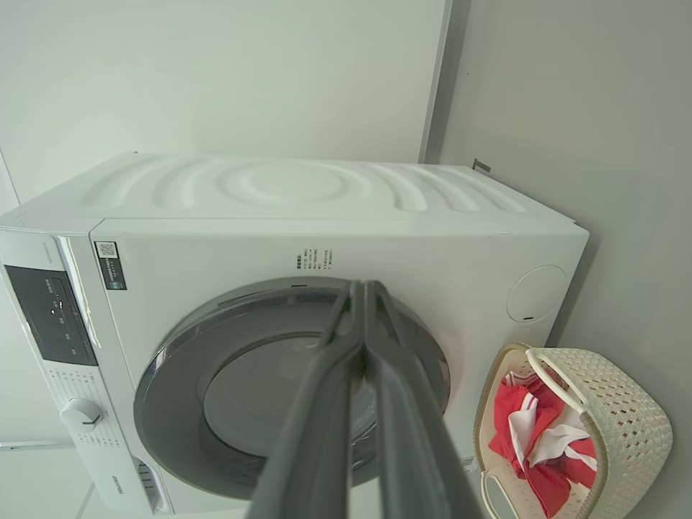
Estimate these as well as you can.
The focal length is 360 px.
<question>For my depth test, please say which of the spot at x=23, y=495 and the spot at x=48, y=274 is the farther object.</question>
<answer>The spot at x=23, y=495</answer>
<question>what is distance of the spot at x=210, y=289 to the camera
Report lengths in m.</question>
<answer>0.369 m</answer>
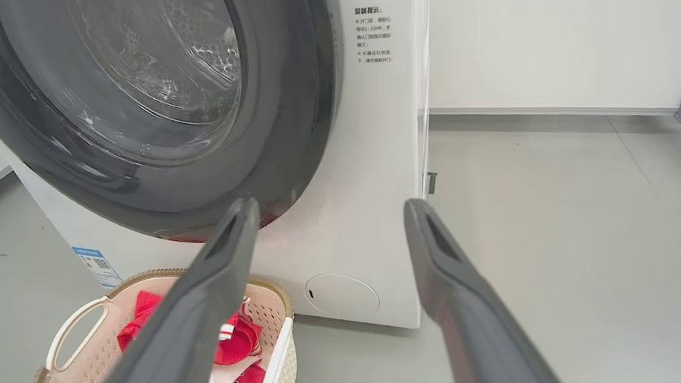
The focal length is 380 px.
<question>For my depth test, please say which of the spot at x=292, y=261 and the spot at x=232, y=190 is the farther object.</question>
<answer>The spot at x=292, y=261</answer>
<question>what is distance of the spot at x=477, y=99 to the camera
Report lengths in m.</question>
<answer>0.910 m</answer>
